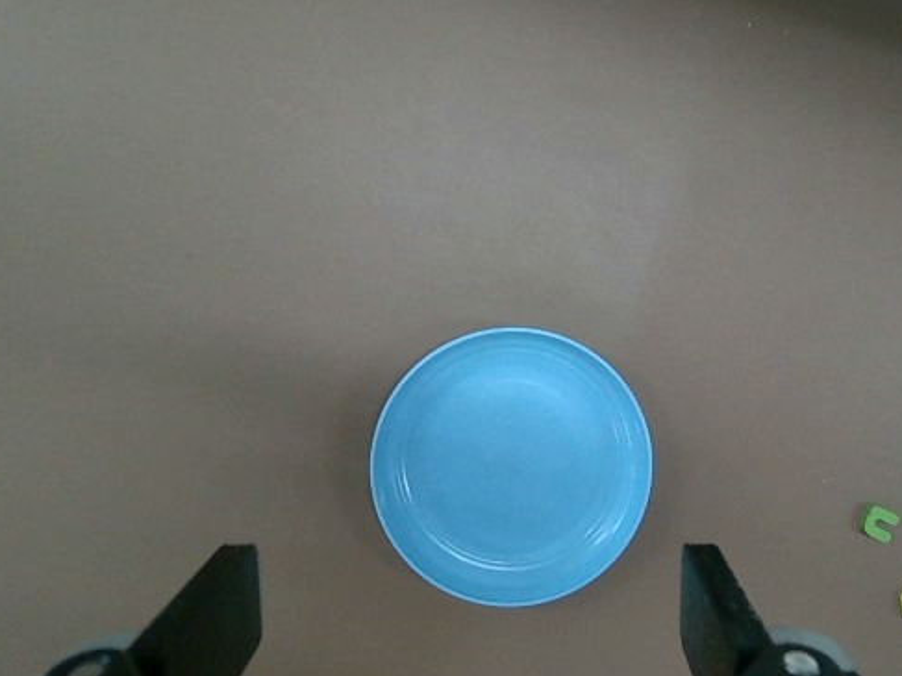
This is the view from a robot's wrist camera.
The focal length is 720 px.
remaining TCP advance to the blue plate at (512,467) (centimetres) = 35.0
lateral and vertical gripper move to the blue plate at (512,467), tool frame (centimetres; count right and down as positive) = [0.6, 9.9]
